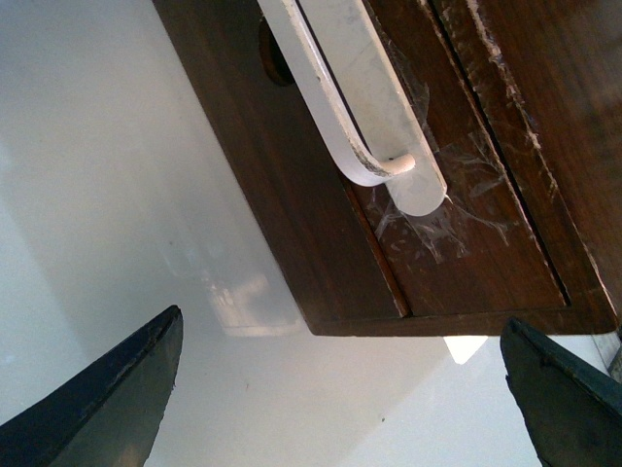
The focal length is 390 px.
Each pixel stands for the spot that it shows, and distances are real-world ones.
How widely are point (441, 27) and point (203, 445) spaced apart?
0.274 meters

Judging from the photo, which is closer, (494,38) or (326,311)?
(494,38)

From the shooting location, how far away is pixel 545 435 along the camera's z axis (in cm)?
8.5

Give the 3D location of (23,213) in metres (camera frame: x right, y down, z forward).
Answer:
(-0.176, -0.015, 0.234)

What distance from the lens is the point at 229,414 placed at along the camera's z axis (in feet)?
0.886

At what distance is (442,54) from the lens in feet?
0.484

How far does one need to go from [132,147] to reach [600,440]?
0.290 metres

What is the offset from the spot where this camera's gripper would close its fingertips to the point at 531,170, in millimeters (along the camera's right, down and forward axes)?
(70, -46, 36)

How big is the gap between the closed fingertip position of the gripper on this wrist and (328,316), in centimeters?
18.4

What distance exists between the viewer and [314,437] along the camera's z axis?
0.298 meters

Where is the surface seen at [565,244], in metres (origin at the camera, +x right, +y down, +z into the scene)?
(0.090, 0.002, 0.136)

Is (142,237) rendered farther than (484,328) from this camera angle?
Yes

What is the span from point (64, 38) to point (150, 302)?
0.193 m

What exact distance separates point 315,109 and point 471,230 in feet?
0.272

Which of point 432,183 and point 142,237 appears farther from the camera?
point 142,237

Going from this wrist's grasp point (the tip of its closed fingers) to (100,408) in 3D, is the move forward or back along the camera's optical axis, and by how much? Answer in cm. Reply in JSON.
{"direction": "back", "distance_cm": 3.5}

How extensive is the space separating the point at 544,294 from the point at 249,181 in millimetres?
209

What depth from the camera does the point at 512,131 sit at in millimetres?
137

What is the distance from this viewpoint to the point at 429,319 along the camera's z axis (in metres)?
0.200

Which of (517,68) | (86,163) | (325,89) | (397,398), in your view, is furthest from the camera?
(397,398)

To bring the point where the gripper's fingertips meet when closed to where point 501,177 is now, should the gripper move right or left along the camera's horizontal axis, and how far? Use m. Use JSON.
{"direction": "right", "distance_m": 0.064}

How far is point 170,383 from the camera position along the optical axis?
0.093 meters

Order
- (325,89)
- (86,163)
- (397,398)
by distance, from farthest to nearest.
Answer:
(397,398) → (86,163) → (325,89)

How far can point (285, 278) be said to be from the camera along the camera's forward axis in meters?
0.310

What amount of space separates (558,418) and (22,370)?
10.18 inches

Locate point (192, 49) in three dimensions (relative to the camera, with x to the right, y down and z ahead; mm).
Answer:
(-87, -139, 282)

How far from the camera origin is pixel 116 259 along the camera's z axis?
25.4 centimetres
